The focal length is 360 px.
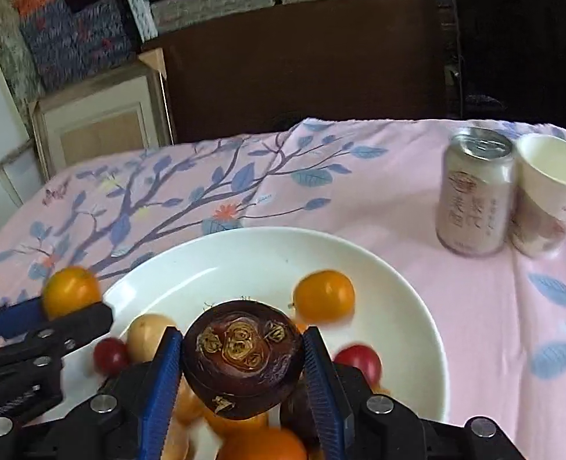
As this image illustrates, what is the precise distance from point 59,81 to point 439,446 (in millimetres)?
1604

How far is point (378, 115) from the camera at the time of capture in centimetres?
97.0

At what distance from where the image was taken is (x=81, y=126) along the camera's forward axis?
1110 millimetres

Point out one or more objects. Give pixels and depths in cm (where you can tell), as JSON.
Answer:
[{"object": "paper cup", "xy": [552, 193]}, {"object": "plate", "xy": [242, 251], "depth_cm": 28.6}, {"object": "pink patterned tablecloth", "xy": [532, 315], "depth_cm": 20.9}, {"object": "dark brown water chestnut", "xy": [243, 357]}, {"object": "drink can", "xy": [477, 193], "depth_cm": 23.4}]

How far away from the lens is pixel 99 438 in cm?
5.9

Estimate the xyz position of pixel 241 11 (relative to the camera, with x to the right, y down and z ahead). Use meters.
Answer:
(-0.106, -0.655, 0.922)

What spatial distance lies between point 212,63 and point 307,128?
649 mm

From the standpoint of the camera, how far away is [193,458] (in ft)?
0.575

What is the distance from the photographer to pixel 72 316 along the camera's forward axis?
15.2 centimetres

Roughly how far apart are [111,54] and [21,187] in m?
0.660

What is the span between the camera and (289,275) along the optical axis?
272mm

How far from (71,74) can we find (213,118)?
2.241ft

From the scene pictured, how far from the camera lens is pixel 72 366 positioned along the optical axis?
0.703ft

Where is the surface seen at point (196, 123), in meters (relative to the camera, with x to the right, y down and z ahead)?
(-0.269, -0.342, 1.084)

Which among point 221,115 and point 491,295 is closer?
point 491,295

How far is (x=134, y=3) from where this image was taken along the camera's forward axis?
905 mm

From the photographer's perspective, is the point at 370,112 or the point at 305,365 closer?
the point at 305,365

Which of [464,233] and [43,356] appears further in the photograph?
[464,233]
